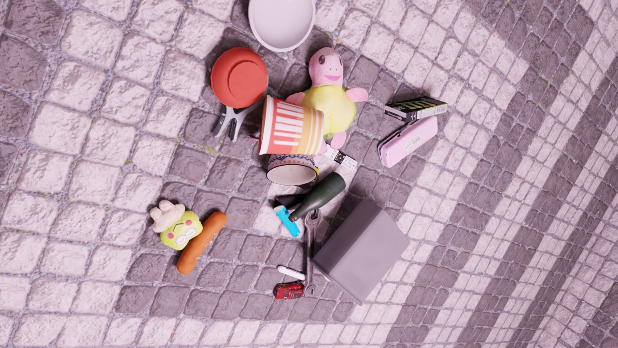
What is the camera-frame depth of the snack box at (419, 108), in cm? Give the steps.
Edge pixels: (387, 115), (445, 102)
True size parallel to the image plane ~ 15.8 cm
Size in pixels = sqrt((445 - 387)**2 + (115 - 102)**2) = 59 px
Focal length ~ 440 px
Depth = focal length * true size / size in pixels = 440 * 15.8 / 59 = 117.8 cm
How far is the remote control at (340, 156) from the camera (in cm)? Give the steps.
Edge pixels: (326, 150), (355, 166)
True size parallel to the image plane ~ 8.6 cm
Size in pixels = sqrt((355 - 326)**2 + (166 - 150)**2) = 33 px
Depth = focal length * true size / size in pixels = 440 * 8.6 / 33 = 114.7 cm
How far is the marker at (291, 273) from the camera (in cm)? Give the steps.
Edge pixels: (276, 267), (305, 278)
True size parallel to the image plane ~ 8.5 cm
Size in pixels = sqrt((305 - 276)**2 + (278 - 267)**2) = 31 px
Depth = focal length * true size / size in pixels = 440 * 8.5 / 31 = 120.6 cm
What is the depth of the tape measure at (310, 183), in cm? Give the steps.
Edge pixels: (298, 187), (318, 167)
True size parallel to the image plane ~ 6.8 cm
Size in pixels = sqrt((318 - 298)**2 + (187 - 167)**2) = 28 px
Depth = focal length * true size / size in pixels = 440 * 6.8 / 28 = 106.9 cm
